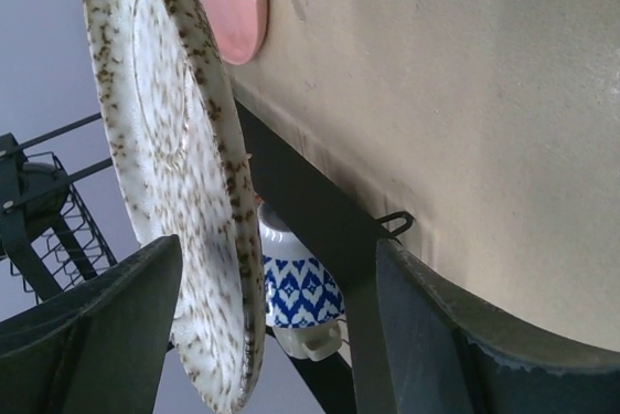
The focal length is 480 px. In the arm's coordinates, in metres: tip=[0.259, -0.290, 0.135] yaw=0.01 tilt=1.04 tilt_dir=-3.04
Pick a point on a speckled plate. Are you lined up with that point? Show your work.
Speckled plate: pixel (163, 86)
Spot straight below the gripper: (278, 242)
Offset right in the picture ≈ -0.063 m
Offset up in the picture ≈ 0.019 m
Picture right, in the arm's axes = (cos(yaw), sin(yaw)) = (cos(0.01), sin(0.01)) = (1.000, 0.010)
Picture up, in the arm's axes = (-sin(yaw), cos(yaw)) = (-0.010, 1.000)
Move = offset right × picture right + offset up × picture up = -0.063 × (1.000, 0.010) + 0.019 × (-0.010, 1.000) = (-0.063, 0.018) m
New position = tip + move = (0.259, -0.290) + (-0.063, 0.018) = (0.196, -0.272) m
Length of the move = √((-0.063)² + 0.018²) = 0.066 m
Lined up (within 0.02 m)? 0.066 ≥ 0.02, so no
